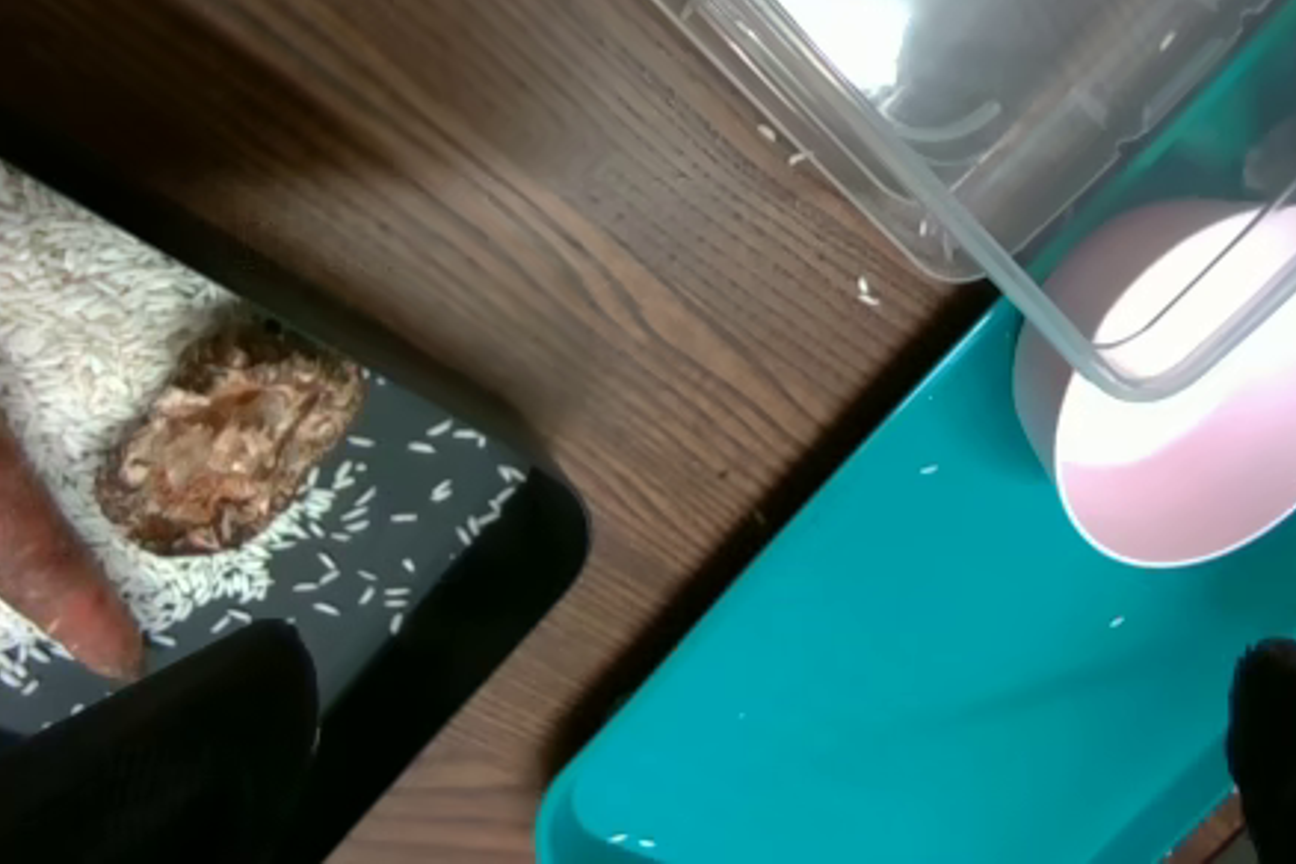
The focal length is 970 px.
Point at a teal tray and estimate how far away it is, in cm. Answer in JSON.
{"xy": [933, 699], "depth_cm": 37.1}
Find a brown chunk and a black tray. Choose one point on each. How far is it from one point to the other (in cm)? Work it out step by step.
Brown chunk: at (255, 406), depth ≈ 21.8 cm
Black tray: at (400, 682), depth ≈ 27.5 cm
Gap in the image plane ≈ 8.4 cm
Depth gap = 27.5 − 21.8 = 5.7 cm
Total distance = √(gap in the image plane² + depth gap²) = √(8.4² + 5.7²) = 10.2 cm
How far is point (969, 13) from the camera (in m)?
0.26
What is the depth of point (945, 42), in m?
0.26
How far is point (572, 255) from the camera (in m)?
0.25
